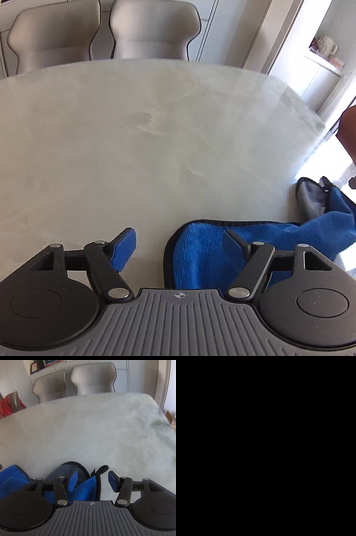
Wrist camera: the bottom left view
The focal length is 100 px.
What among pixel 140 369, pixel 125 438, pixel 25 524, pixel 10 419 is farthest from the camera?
pixel 140 369

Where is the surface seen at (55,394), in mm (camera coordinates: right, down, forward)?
(-375, -598, 998)

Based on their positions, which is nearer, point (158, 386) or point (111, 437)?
point (111, 437)

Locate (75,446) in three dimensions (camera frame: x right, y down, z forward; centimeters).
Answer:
(-3.6, -0.5, 28.8)

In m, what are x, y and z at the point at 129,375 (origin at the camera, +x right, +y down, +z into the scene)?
(0.470, -0.853, 0.898)

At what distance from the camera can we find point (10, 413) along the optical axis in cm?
94.0

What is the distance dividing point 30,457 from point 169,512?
0.35 metres

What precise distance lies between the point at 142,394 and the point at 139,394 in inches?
0.96

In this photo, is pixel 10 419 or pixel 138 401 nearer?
pixel 138 401

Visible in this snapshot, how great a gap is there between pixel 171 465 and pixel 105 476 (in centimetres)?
17.7

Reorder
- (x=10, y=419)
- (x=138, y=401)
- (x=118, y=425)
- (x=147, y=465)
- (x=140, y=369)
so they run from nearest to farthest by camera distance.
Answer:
1. (x=147, y=465)
2. (x=118, y=425)
3. (x=138, y=401)
4. (x=10, y=419)
5. (x=140, y=369)

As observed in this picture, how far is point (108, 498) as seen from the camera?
18.7 cm

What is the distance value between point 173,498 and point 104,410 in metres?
0.37

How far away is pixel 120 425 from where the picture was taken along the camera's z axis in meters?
0.31

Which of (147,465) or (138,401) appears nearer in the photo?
(147,465)

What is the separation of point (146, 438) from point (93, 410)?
0.23 meters

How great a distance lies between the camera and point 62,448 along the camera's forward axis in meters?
0.29

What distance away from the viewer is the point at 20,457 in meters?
0.31

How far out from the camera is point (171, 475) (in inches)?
6.99

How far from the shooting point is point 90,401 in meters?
0.44

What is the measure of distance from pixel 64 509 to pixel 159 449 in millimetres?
275

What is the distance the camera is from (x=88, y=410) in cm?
39.4

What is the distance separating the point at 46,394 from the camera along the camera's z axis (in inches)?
39.58
